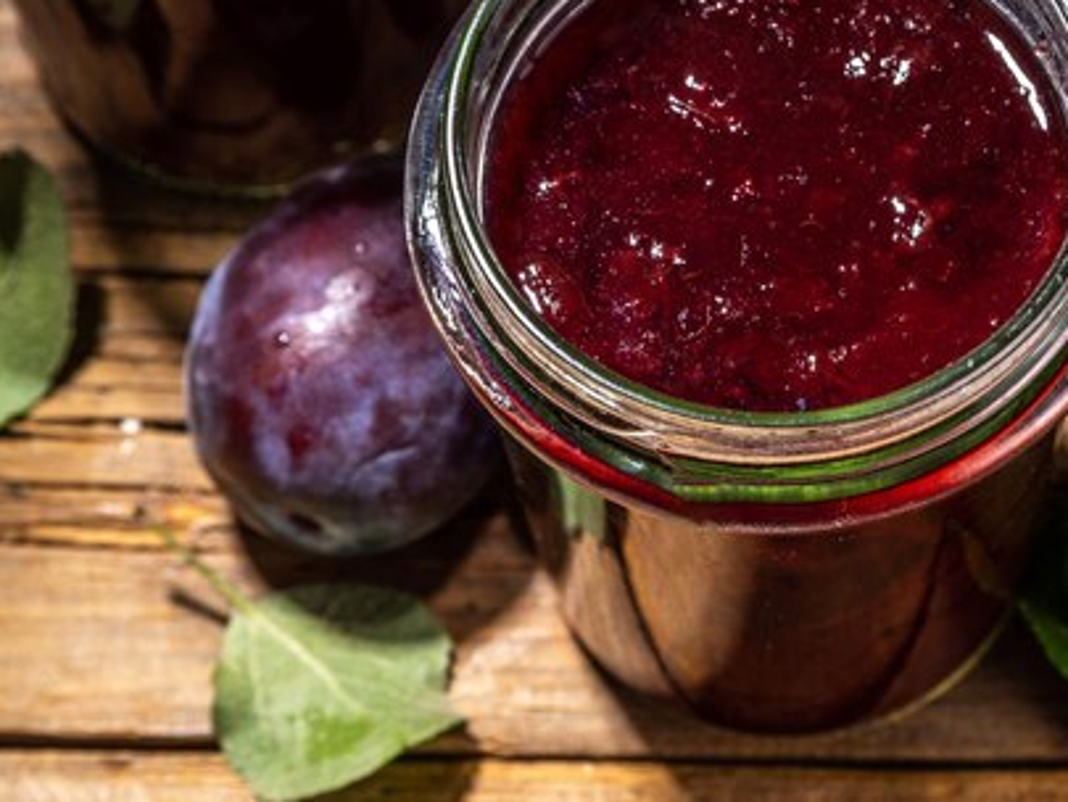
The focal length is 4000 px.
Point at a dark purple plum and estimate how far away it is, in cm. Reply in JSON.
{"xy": [333, 378], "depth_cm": 48.7}
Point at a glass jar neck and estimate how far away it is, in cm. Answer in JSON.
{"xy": [831, 436], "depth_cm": 41.5}
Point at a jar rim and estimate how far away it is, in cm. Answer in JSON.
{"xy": [903, 407], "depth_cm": 41.4}
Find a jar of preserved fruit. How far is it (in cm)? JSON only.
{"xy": [781, 267], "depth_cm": 43.6}
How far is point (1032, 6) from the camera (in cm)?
44.7
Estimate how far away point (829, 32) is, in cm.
45.3
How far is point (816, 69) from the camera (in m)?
0.449
